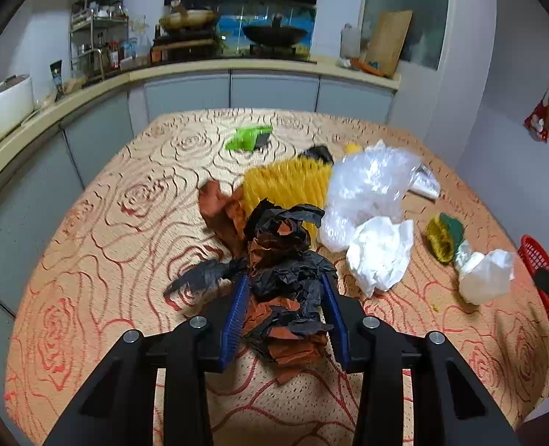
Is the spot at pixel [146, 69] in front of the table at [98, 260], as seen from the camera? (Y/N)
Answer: N
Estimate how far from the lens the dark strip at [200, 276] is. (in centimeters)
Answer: 13.0 cm
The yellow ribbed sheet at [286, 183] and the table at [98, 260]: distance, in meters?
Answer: 0.183 m
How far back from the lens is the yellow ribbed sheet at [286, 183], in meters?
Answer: 0.126 m
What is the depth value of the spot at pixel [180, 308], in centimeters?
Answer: 14.4 cm
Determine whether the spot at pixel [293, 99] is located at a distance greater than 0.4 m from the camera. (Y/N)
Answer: Y
